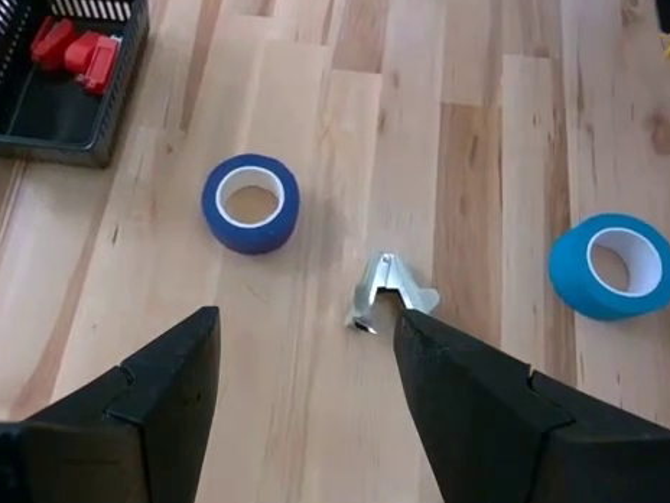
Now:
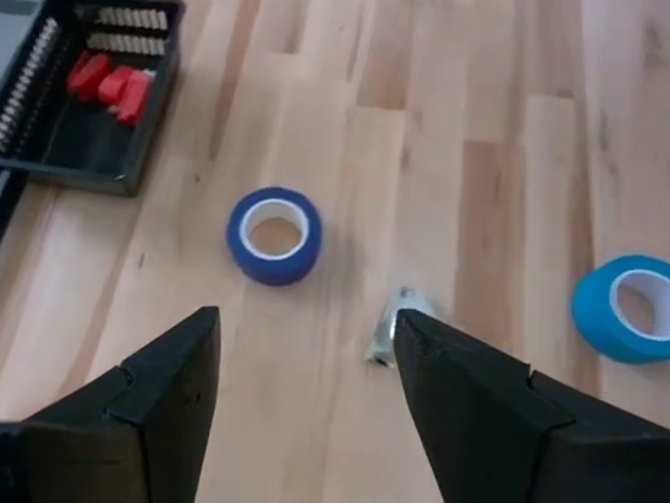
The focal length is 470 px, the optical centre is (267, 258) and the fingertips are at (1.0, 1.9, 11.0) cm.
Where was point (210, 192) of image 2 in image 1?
[183, 161]
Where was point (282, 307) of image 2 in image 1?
[259, 275]
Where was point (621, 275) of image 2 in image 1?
[597, 233]
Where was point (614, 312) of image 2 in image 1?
[590, 271]
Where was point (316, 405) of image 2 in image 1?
[297, 372]
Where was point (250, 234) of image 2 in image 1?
[226, 203]
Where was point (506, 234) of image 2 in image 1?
[484, 196]
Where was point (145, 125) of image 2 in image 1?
[113, 93]
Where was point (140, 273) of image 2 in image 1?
[115, 247]
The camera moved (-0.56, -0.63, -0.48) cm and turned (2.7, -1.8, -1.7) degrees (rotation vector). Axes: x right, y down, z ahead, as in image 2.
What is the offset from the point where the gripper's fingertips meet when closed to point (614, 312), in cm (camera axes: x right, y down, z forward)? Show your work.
Match in image 1: (590, 271)
Lens distortion: small
Without the rotation = (590, 271) rotated by (-2.7, 1.8, 1.7) degrees = (612, 304)
Parallax in y = 304 - 312 = -8 px, too small to triangulate
Estimated depth ≈ 27.0 cm
Right of the camera ≈ 20.2 cm
Down from the camera ≈ 3.2 cm
From the fingertips = (right, down, depth) - fingertips = (20.2, 3.2, 27.0) - (1.0, 1.9, 11.0) = (19.2, 1.3, 16.0) cm
Between the fingers? no
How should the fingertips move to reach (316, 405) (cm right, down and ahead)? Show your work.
Match in image 1: (297, 372)
Lens distortion: small
Without the rotation = (297, 372) rotated by (-2.7, 1.8, 1.7) degrees = (309, 397)
Parallax in y = 397 - 405 = -8 px, too small to triangulate
Estimated depth ≈ 28.6 cm
Right of the camera = (x - centre x) × depth / focal length = (316 - 267) × 28.6 / 470 = 3.0 cm
Down from the camera = (y - centre y) × depth / focal length = (405 - 258) × 28.6 / 470 = 8.9 cm
From the fingertips = (right, down, depth) - fingertips = (3.0, 8.9, 28.6) - (1.0, 1.9, 11.0) = (2.0, 7.0, 17.6) cm
Between the fingers? no
